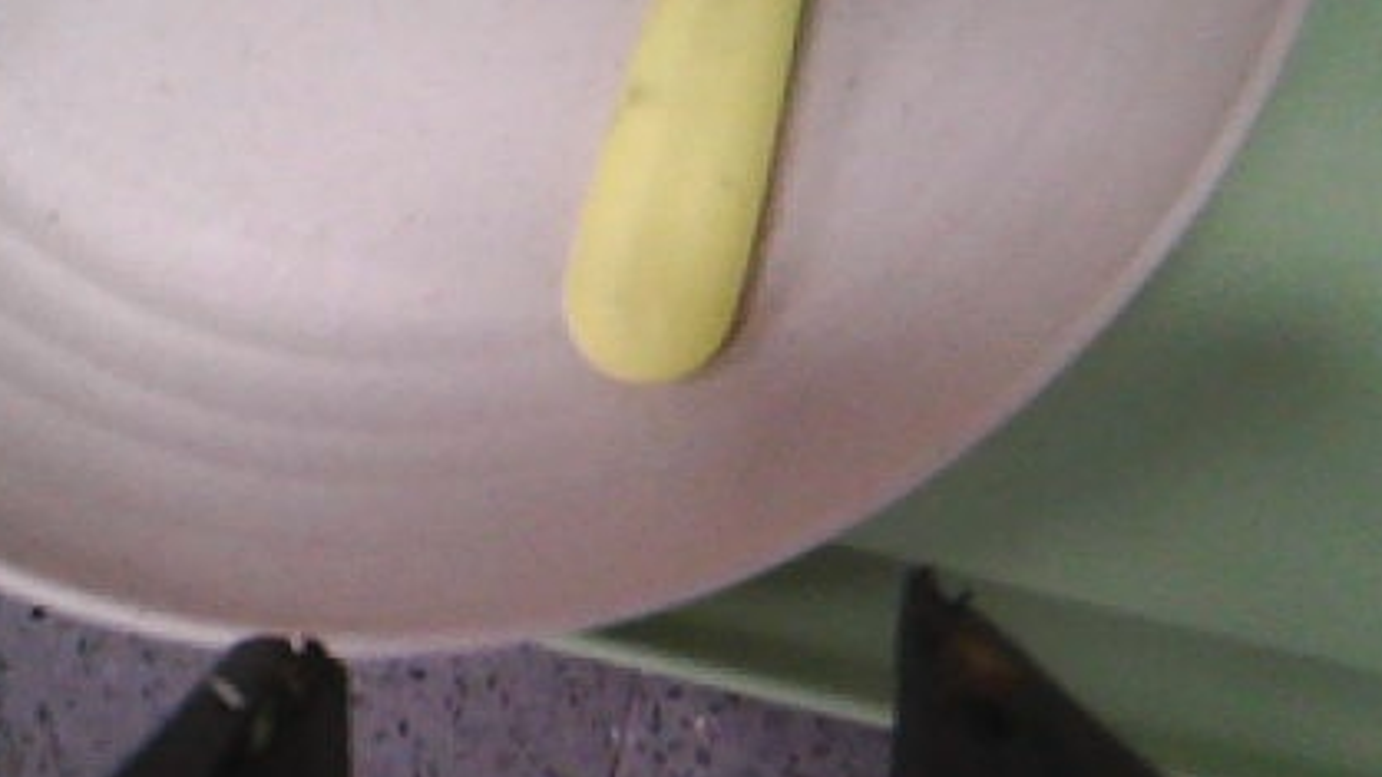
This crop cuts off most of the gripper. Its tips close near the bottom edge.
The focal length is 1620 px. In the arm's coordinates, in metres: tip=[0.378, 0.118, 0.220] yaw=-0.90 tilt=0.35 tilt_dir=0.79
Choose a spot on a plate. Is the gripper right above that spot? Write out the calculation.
Plate: pixel (160, 315)
Spot straight below the gripper: (642, 572)
Offset right in the image: about -0.063 m
Offset up in the image: about 0.031 m
Image right, in the arm's axes = (cos(yaw), sin(yaw)) = (cos(-0.90), sin(-0.90)) = (0.622, -0.783)
Image up, in the arm's axes = (-sin(yaw), cos(yaw)) = (0.783, 0.622)
Move = offset right * image right + offset up * image up = -0.063 * (0.622, -0.783) + 0.031 * (0.783, 0.622) = (-0.015, 0.069) m
Target = tip + move = (0.378, 0.118) + (-0.015, 0.069) = (0.363, 0.187) m
Length of the move = sqrt((-0.015)^2 + 0.069^2) = 0.071 m
Lined up (within 0.02 m)? 0.071 >= 0.02, so no
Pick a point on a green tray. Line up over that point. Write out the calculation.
Green tray: pixel (1320, 530)
Spot straight below the gripper: (642, 572)
Offset right in the image: about 0.088 m
Offset up in the image: about -0.001 m
Image right, in the arm's axes = (cos(yaw), sin(yaw)) = (cos(-0.90), sin(-0.90)) = (0.622, -0.783)
Image up, in the arm's axes = (-sin(yaw), cos(yaw)) = (0.783, 0.622)
Move = offset right * image right + offset up * image up = 0.088 * (0.622, -0.783) + (-0.001) * (0.783, 0.622) = (0.054, -0.070) m
Target = tip + move = (0.378, 0.118) + (0.054, -0.070) = (0.432, 0.048) m
Length of the move = sqrt(0.054^2 + (-0.070)^2) = 0.088 m
Already lined up (within 0.02 m)? 0.088 >= 0.02, so no
